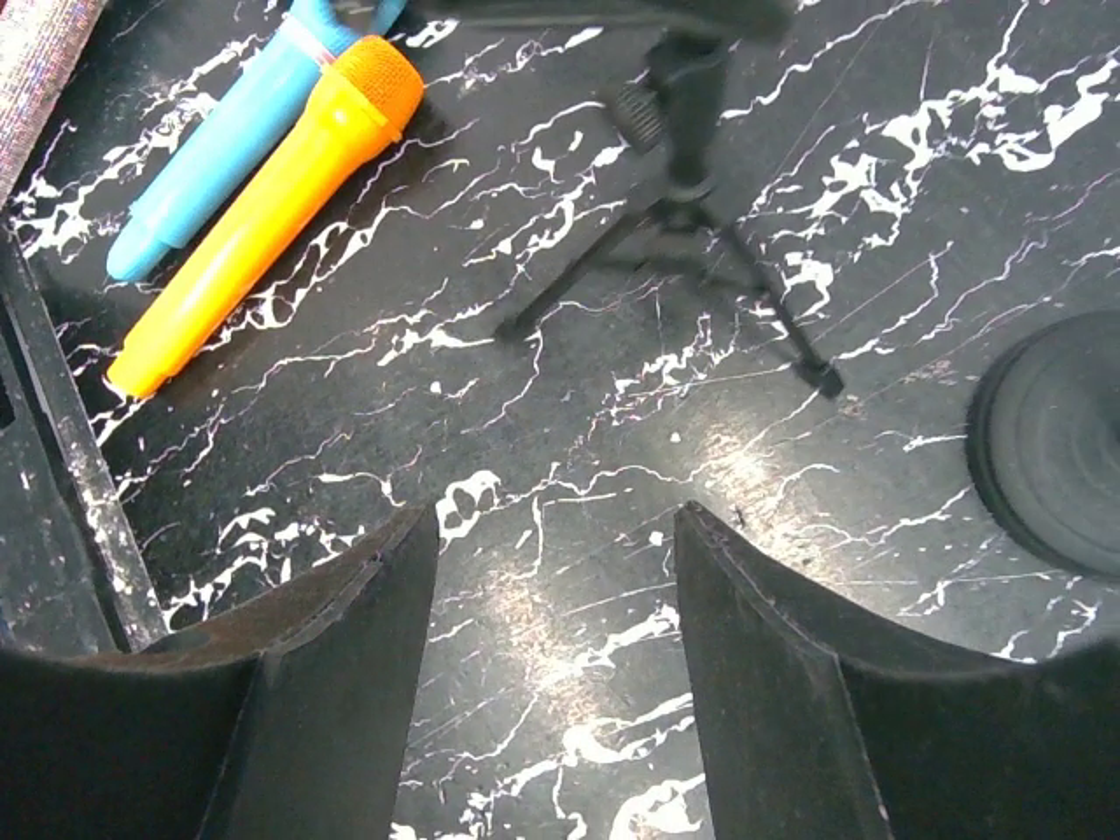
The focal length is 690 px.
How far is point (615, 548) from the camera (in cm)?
33.0
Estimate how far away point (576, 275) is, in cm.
35.3
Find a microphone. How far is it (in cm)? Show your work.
Position in the image: (363, 100)
Edge pixels: (146, 396), (400, 52)
Span in the image = √((400 − 146)² + (396 − 52)²) = 428 px
Physical span ≈ 23.2 cm
Distance from the camera = focal length × physical span ÷ span in the image = 690 × 23.2 ÷ 428 = 37.4 cm
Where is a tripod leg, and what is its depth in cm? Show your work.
Position in the image: (515, 328)
Edge pixels: (504, 338), (648, 208)
Span in the image = √((648 − 504)² + (338 − 208)²) = 194 px
Physical span ≈ 9.9 cm
Distance from the camera = focal length × physical span ÷ span in the image = 690 × 9.9 ÷ 194 = 35.2 cm
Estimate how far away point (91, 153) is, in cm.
43.0
